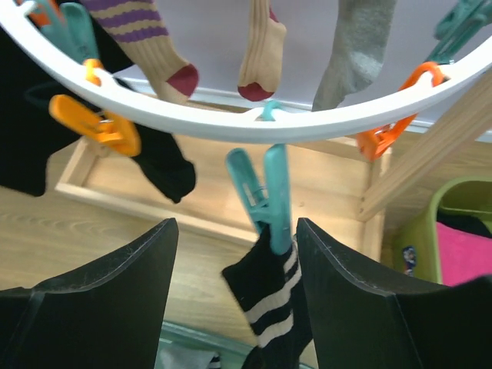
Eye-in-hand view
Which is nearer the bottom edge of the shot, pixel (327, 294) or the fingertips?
pixel (327, 294)
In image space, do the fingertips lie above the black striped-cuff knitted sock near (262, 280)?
yes
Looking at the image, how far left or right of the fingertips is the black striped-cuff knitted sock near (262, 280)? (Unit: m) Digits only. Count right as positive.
+0.014
